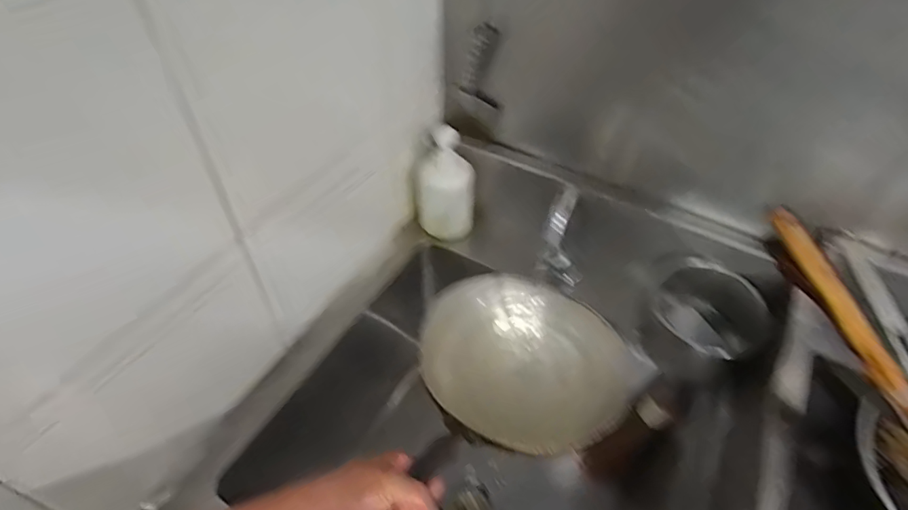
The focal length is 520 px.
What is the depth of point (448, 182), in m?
0.842
